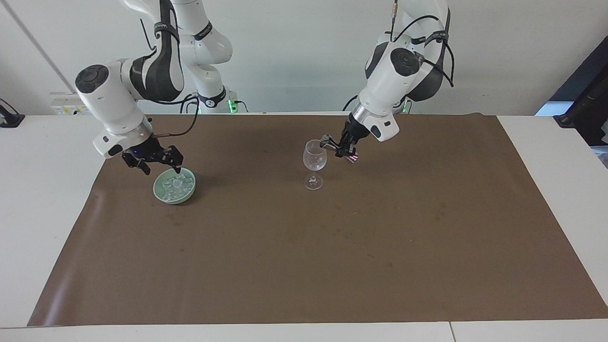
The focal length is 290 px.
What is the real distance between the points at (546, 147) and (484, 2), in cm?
83.8
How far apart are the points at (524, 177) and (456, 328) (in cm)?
65.0
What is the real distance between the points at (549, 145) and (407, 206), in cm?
70.7
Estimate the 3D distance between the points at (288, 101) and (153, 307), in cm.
148.8
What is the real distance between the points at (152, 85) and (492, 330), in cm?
105.1
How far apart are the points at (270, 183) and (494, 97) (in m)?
1.835
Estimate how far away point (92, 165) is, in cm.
107.0
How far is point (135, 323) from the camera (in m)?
0.775
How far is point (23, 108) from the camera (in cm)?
192.1
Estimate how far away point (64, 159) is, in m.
1.083
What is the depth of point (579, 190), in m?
1.060
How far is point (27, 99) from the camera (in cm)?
185.5
